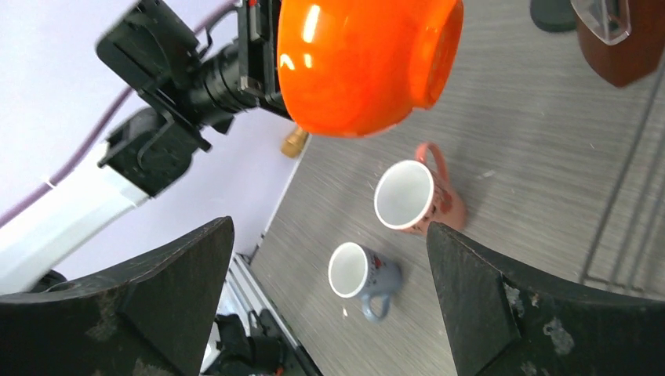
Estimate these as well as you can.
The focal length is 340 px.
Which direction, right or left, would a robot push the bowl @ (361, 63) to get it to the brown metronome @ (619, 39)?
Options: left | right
right

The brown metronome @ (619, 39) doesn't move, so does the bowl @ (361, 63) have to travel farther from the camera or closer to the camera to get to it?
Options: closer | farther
farther

